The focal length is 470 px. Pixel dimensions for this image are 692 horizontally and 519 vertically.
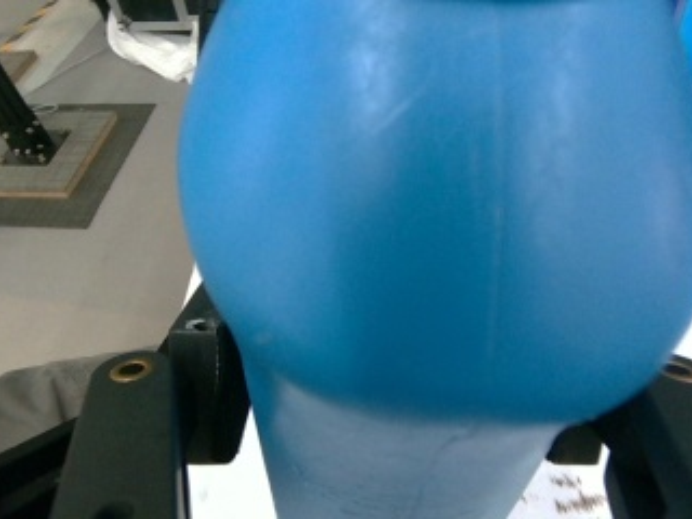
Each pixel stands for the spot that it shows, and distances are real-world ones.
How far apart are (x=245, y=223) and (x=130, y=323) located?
46.72 inches

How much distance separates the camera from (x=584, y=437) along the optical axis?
0.254 feet

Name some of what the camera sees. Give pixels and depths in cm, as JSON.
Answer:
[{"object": "blue bottle", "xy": [446, 217], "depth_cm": 4.6}]

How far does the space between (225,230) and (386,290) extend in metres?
0.019

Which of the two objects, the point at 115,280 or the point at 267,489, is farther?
the point at 115,280

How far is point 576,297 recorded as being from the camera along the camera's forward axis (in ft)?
0.163

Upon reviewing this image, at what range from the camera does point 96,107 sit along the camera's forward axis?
5.482ft

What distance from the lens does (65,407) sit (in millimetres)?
386

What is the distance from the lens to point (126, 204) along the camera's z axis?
53.38 inches

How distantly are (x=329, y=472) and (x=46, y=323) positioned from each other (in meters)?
1.285

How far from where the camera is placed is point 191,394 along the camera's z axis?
75 mm

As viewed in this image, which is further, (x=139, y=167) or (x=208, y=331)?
(x=139, y=167)

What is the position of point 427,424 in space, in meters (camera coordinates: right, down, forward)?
(0.009, 0.019, 0.055)

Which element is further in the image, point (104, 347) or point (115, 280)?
point (115, 280)

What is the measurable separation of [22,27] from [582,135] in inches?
110.63

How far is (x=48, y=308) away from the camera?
3.756ft

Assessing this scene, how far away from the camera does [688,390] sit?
0.068 meters

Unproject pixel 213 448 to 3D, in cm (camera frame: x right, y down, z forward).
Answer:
(-2.2, 3.1, 7.6)
